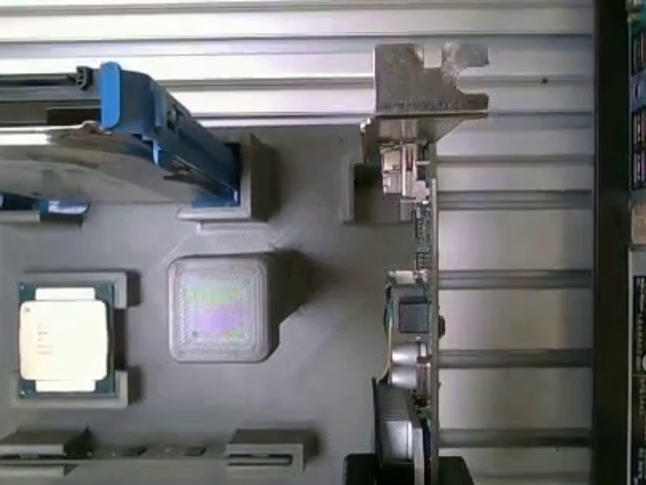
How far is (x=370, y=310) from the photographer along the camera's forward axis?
0.309 meters

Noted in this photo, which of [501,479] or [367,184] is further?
[501,479]

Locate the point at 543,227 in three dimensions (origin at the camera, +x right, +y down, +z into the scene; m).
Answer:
(0.110, -0.008, 0.308)

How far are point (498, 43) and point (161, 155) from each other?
199 millimetres

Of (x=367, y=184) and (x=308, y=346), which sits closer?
(x=367, y=184)

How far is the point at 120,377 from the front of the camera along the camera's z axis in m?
0.302

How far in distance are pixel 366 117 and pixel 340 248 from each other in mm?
67

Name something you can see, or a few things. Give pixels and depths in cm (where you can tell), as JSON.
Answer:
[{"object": "gpu", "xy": [417, 307]}, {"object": "square processor chip", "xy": [64, 337], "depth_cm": 30.0}]

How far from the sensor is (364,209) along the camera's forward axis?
0.945 feet

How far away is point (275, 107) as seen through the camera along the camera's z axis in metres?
0.318

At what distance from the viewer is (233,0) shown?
1.049ft

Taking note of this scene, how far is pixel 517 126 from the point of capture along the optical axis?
309 millimetres

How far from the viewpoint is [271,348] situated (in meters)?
0.173

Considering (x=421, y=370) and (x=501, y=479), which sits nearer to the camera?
(x=421, y=370)

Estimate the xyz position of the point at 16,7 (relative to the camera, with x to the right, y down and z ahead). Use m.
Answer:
(-0.157, -0.121, 0.327)

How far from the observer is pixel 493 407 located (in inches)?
12.18

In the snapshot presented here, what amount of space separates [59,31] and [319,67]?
135 millimetres

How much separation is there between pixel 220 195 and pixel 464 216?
12.0 cm
